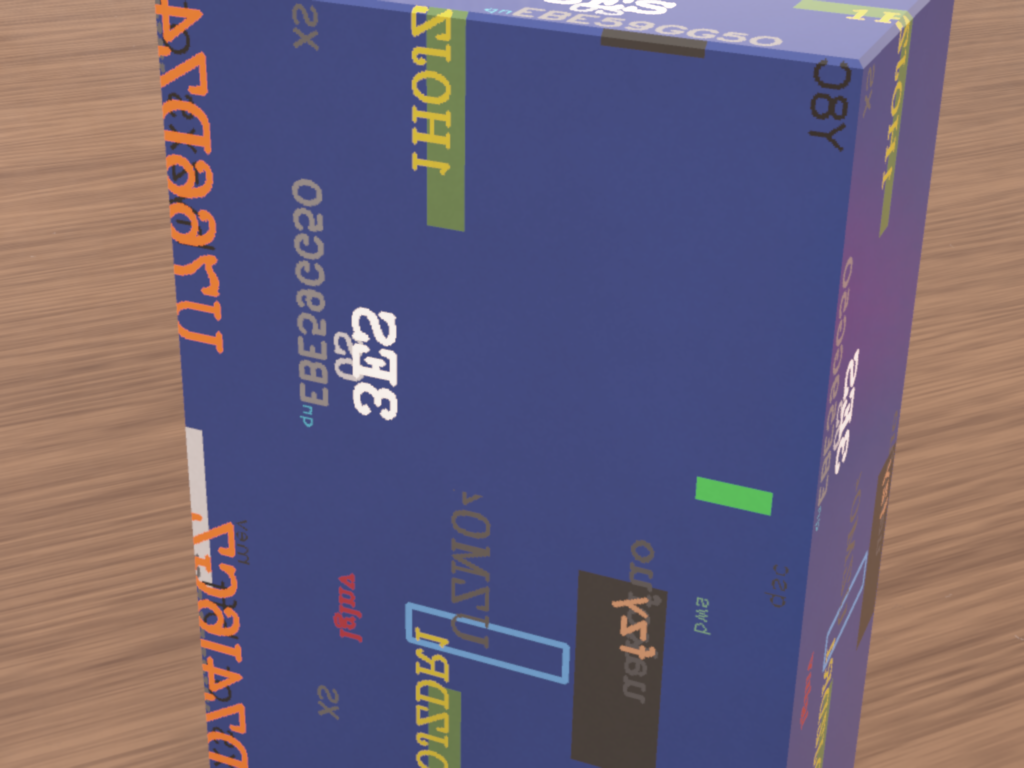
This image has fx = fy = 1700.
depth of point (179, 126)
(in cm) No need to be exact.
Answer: 23cm
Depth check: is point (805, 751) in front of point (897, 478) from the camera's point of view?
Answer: Yep
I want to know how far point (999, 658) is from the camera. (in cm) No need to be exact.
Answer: 37cm
